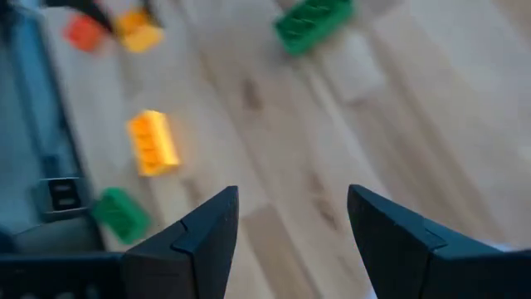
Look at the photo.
wrist-cam TCP alignment to the green block at <117, 211>: left: 18.0 cm / down: 11.2 cm
move to the red-orange block at <84, 30> in tool frame: left: 25.3 cm / up: 8.0 cm / forward: 28.3 cm
the green block at <117, 211> depth (from camera): 29.6 cm
